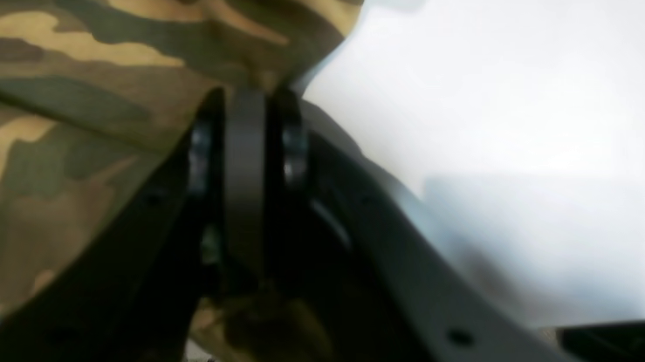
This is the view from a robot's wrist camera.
Prompt: Tell me how far into the scene the spot at pixel (113, 12) sits, measured from the camera. Use a full sentence.
Response: Along the camera's viewing axis, the spot at pixel (113, 12) is 4.5 inches out.

Prompt: Tell me how far into the scene the t-shirt @ (49, 68) sits, measured from the camera. Use a full sentence.
Response: Along the camera's viewing axis, the t-shirt @ (49, 68) is 4.7 inches out.

Prompt: Tell me how far into the scene the spot at pixel (407, 44) sits, measured from the camera. Use a full sentence.
Response: Along the camera's viewing axis, the spot at pixel (407, 44) is 4.2 inches out.

Prompt: Tell me how far into the scene the spot at pixel (202, 9) sits, measured from the camera. Use a full sentence.
Response: Along the camera's viewing axis, the spot at pixel (202, 9) is 4.3 inches out.

Prompt: Tell me how far into the scene the spot at pixel (548, 83) sits, measured from the camera. Use a full sentence.
Response: Along the camera's viewing axis, the spot at pixel (548, 83) is 4.1 inches out.

Prompt: Tell me how far into the scene the spot at pixel (447, 245) sits, measured from the camera. Use a full sentence.
Response: Along the camera's viewing axis, the spot at pixel (447, 245) is 4.7 inches out.

Prompt: In this picture, how far from the camera is the spot at pixel (235, 164)? Use a full sentence.
Response: The range from the camera to the spot at pixel (235, 164) is 3.5 inches.

Prompt: Let me know the depth of the spot at pixel (78, 128). Use a full sentence.
Response: The camera depth at the spot at pixel (78, 128) is 4.9 inches.

